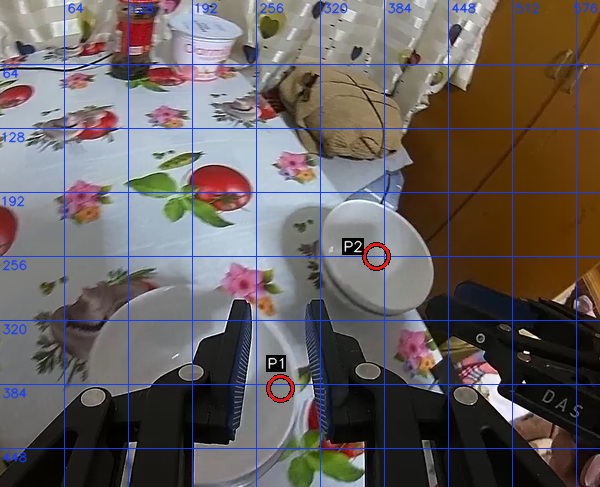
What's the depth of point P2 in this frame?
I'd estimate 31.5 centimeters.
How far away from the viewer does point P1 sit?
16.4 centimeters, roughly.
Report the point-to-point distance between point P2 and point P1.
roughly 18.5 centimeters
